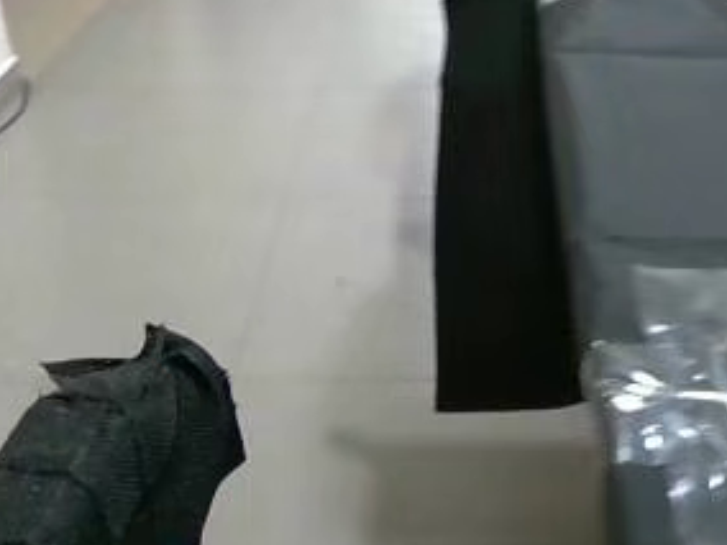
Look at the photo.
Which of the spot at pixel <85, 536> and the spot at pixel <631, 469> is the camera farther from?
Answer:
the spot at pixel <631, 469>
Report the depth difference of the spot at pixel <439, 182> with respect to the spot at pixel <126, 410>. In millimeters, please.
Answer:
893 mm
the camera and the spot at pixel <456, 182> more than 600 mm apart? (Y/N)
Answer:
Y
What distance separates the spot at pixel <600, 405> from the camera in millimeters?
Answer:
292 mm
